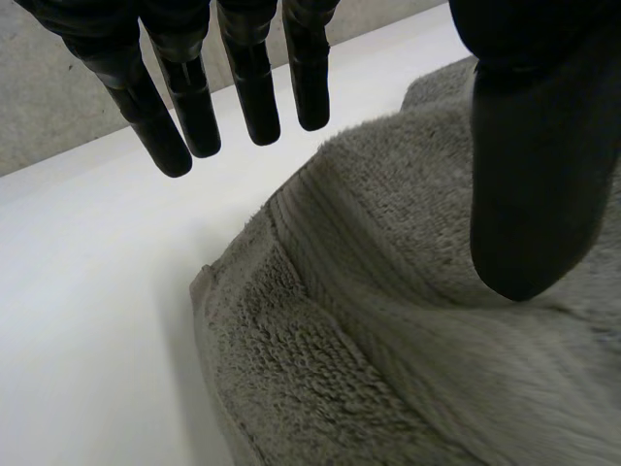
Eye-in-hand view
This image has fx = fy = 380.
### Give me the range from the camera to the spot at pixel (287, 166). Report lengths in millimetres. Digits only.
395

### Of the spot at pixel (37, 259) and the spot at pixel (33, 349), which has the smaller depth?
spot at pixel (33, 349)

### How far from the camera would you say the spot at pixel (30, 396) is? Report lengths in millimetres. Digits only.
250

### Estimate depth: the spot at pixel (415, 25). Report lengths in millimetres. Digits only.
676

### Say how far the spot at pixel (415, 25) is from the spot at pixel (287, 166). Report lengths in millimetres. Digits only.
466

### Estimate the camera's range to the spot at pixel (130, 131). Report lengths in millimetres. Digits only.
570

